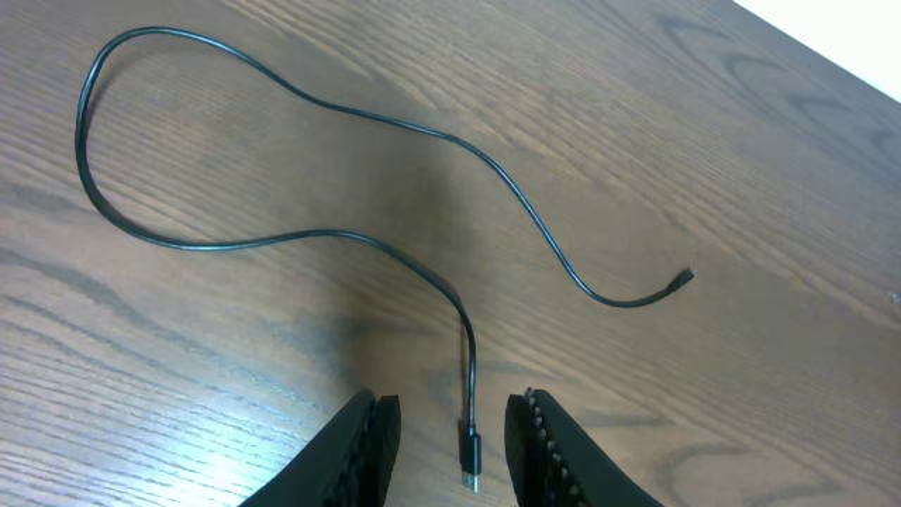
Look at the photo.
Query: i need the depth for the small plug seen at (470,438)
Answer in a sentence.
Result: Looking through the camera, the small plug seen at (470,438) is about 33.3 cm away.
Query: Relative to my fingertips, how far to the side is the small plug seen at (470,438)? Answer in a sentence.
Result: For the fingers to line up with the small plug seen at (470,438), the hand should shift 1.3 cm to the right.
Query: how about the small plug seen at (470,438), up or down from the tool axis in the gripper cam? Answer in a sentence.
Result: To face the small plug seen at (470,438) head-on, the arm should shift in its camera frame down.
